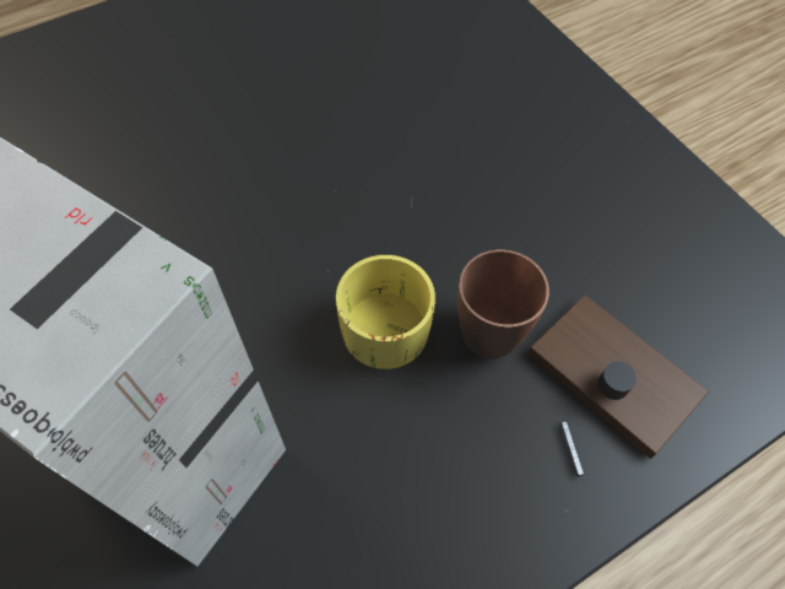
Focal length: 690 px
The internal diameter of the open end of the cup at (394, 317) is 51 mm.
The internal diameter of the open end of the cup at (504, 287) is 46 mm.
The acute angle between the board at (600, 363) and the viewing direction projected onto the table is 45 degrees.
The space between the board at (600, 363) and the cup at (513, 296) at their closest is 6 mm.
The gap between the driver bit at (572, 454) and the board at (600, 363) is 18 mm.
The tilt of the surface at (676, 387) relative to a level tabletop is 0 degrees.
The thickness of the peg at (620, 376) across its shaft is 18 mm.
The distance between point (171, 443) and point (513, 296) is 230 mm.
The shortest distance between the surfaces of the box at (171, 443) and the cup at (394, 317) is 66 mm.
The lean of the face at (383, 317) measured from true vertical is 90 degrees.
